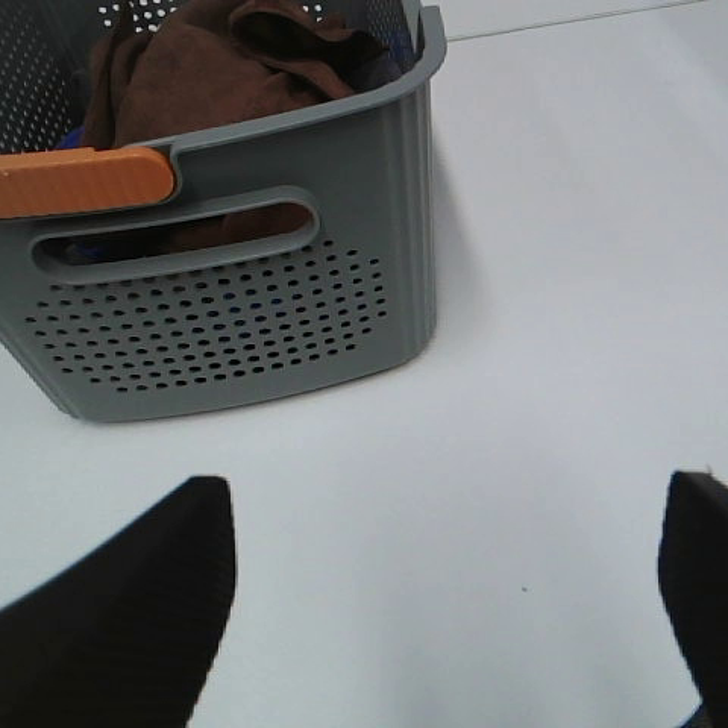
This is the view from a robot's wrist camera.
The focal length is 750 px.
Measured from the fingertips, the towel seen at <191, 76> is 383 millimeters away.
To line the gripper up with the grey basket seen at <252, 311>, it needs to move 92 millimeters to the left.
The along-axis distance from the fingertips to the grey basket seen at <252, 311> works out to 249 millimeters.
